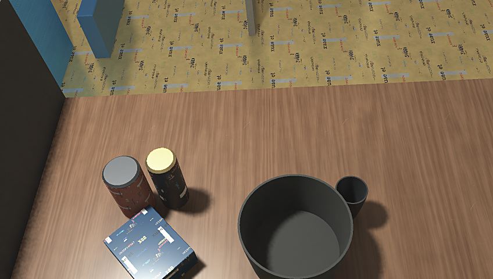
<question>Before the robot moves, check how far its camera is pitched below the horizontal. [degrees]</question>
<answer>54</answer>
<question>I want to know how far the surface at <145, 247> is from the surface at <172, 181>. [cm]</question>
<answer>12</answer>
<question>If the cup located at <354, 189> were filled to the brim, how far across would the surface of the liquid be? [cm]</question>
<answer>5</answer>
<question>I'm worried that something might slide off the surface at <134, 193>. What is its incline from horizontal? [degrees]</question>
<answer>90</answer>
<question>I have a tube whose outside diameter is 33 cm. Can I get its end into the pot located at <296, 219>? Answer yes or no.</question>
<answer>no</answer>
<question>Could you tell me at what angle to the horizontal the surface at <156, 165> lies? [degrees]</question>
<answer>0</answer>
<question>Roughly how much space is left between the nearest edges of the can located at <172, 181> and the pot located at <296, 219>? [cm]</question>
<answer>13</answer>
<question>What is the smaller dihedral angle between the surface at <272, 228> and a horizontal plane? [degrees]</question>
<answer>0</answer>
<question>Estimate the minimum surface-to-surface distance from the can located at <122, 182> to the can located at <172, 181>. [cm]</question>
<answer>1</answer>
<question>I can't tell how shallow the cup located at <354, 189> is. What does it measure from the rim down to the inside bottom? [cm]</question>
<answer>8</answer>
